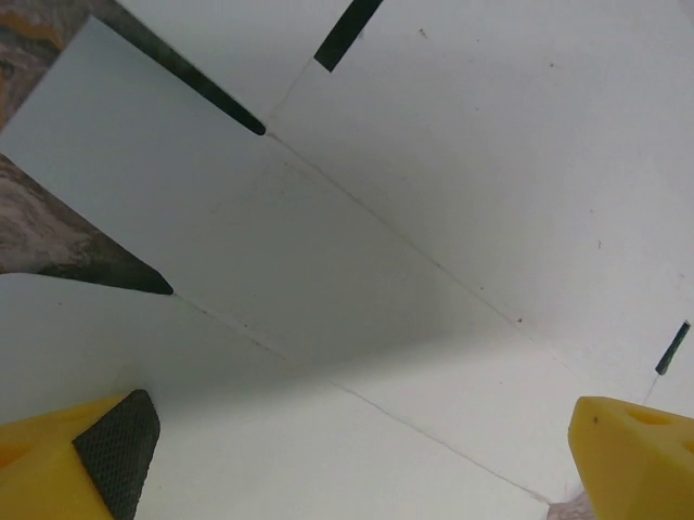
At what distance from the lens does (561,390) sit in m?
0.16

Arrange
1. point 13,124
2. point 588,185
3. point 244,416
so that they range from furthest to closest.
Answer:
point 588,185
point 244,416
point 13,124

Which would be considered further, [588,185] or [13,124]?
[588,185]

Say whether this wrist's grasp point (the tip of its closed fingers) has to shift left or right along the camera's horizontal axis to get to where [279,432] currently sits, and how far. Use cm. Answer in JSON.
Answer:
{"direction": "left", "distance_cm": 2.2}

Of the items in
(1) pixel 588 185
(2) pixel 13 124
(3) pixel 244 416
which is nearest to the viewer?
(2) pixel 13 124

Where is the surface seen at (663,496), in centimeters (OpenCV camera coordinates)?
(4.9, 3.7, 6.6)

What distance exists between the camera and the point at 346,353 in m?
0.13

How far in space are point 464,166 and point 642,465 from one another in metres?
0.09

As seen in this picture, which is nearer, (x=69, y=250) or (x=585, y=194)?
(x=69, y=250)

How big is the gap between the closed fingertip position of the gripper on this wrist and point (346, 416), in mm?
40

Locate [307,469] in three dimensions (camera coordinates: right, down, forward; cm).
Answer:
(-1.4, 6.3, 12.8)

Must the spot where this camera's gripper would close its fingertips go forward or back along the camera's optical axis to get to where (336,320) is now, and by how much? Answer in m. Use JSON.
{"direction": "forward", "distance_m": 0.034}

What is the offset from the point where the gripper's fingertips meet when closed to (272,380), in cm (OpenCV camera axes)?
(-2.4, -0.1, 2.7)

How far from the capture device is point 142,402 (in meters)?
0.09

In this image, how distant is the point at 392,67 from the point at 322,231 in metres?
0.05

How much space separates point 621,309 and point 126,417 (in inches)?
6.65

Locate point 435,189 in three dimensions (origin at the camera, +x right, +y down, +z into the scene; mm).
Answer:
(25, -22, 129)

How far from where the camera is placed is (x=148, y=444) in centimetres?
9.3

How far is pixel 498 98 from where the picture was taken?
0.13 m

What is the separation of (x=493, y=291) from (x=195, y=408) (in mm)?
98

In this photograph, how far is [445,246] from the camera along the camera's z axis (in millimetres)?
134

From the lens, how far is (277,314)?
0.391ft

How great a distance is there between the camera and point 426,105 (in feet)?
0.40

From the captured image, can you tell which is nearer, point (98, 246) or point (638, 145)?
point (98, 246)

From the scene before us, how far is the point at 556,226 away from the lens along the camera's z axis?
146 millimetres

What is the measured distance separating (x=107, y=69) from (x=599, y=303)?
0.562 ft
